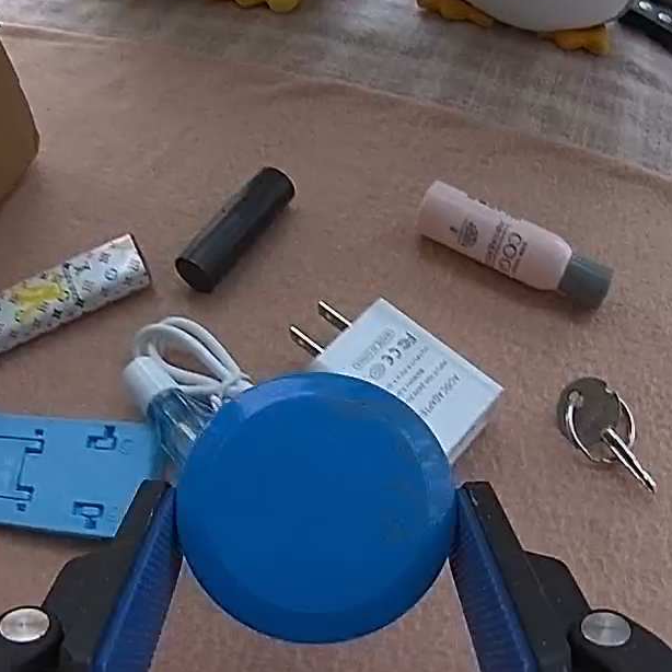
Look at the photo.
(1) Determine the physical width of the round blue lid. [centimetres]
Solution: 4.5 cm.
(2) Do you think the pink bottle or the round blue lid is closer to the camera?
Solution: The round blue lid.
